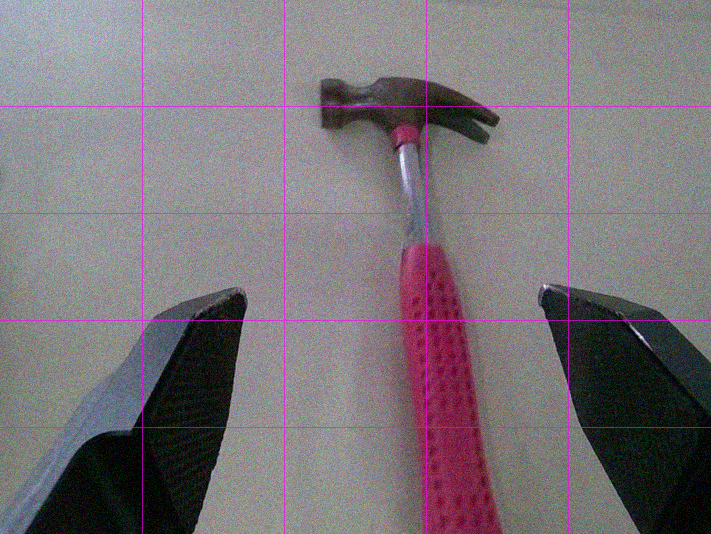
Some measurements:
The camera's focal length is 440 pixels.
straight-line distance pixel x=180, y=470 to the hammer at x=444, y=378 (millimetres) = 91
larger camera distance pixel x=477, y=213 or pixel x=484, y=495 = pixel x=477, y=213
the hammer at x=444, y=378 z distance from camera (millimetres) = 137
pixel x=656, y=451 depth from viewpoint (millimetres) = 65
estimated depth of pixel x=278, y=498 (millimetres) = 131
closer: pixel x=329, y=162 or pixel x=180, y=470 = pixel x=180, y=470
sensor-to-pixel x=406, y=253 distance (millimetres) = 158
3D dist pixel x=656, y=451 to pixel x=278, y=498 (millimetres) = 104
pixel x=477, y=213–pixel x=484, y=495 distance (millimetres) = 100
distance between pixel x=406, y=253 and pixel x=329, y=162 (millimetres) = 53
